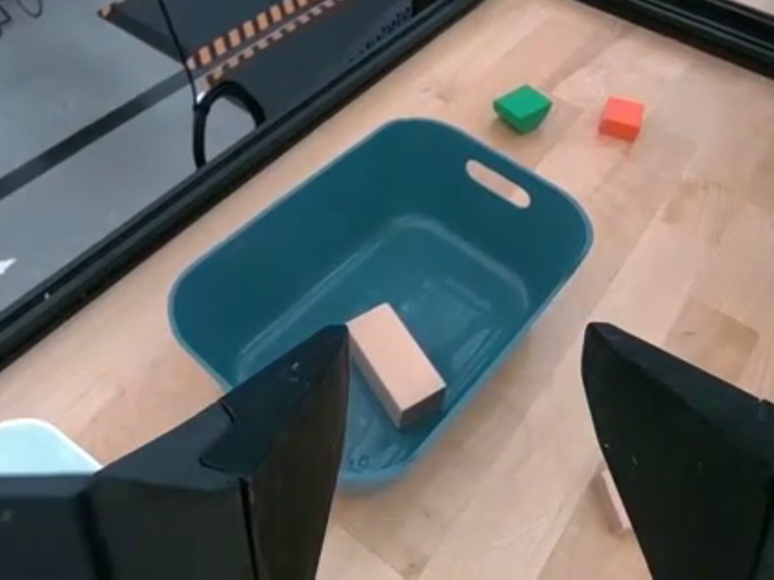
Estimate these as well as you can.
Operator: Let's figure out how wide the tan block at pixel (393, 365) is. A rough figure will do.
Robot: About 3 cm.
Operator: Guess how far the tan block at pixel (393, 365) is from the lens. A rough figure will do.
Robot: About 33 cm.
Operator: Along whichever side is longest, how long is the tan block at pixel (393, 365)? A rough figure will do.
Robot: About 7 cm.
